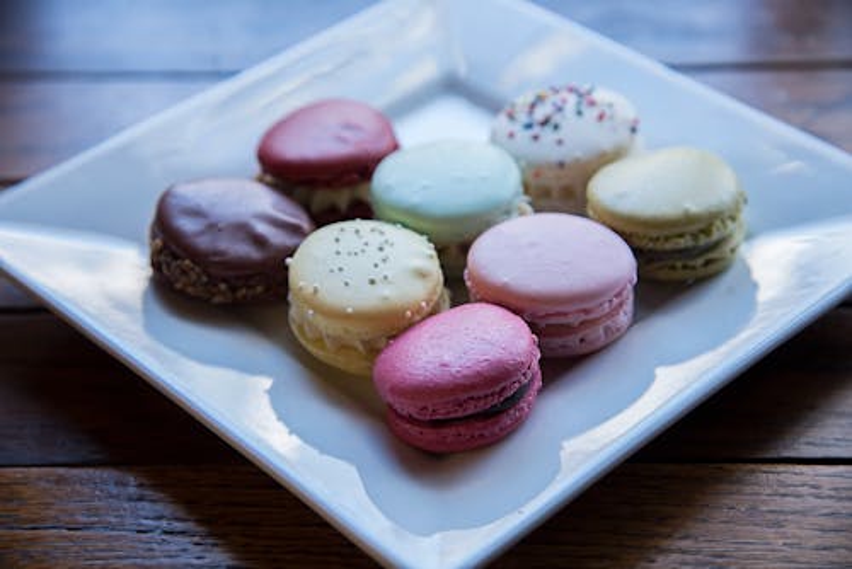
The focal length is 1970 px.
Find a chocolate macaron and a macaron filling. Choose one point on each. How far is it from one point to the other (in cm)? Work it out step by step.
Chocolate macaron: pixel (225, 239), depth ≈ 56.4 cm
Macaron filling: pixel (471, 401), depth ≈ 50.6 cm
Offset in the image plane ≈ 8.1 cm
Depth offset = 56.4 - 50.6 = 5.8 cm
Total distance = sqrt(offset in the image plane^2 + depth offset^2) = sqrt(8.1^2 + 5.8^2) = 10.0 cm
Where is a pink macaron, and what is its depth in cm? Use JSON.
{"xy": [558, 280], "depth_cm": 53.6}
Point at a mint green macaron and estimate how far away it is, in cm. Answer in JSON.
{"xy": [449, 193], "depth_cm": 57.4}
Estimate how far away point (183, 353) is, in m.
0.545
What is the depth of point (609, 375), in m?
0.534
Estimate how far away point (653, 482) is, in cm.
51.2
